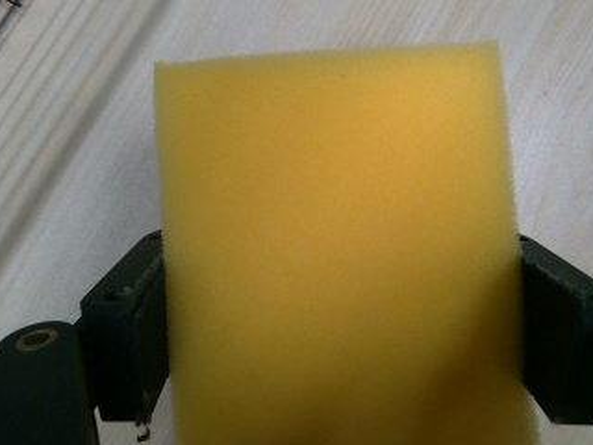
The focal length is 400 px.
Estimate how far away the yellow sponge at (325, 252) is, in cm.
8.0
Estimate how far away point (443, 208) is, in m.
0.08
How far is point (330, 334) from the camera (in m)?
0.08
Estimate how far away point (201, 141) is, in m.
0.08
